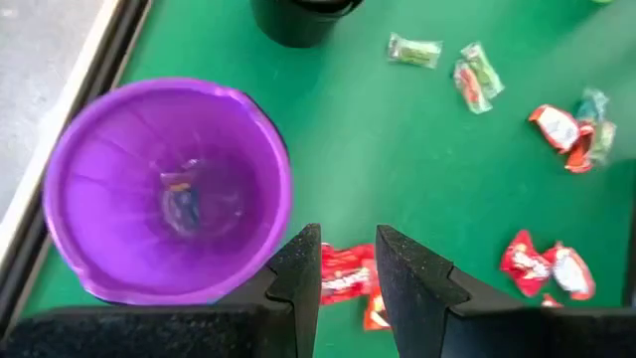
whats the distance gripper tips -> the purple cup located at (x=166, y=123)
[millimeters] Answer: My estimate: 238 mm.
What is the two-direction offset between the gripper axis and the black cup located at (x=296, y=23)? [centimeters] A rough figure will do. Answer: To line the gripper up with the black cup located at (x=296, y=23) in its own frame, it should move 4 cm left and 10 cm up.
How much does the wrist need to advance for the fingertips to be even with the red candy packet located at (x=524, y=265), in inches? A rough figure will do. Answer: The red candy packet located at (x=524, y=265): 10 in.
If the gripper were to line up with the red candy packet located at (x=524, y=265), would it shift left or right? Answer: Confirmed: right.
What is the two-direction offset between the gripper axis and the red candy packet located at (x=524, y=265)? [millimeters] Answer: It's 248 mm right and 182 mm down in the gripper's frame.
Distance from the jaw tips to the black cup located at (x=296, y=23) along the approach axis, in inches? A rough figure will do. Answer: 11 in.
